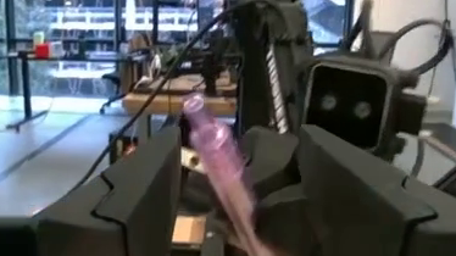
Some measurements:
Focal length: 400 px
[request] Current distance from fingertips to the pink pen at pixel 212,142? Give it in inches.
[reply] 0.6 in
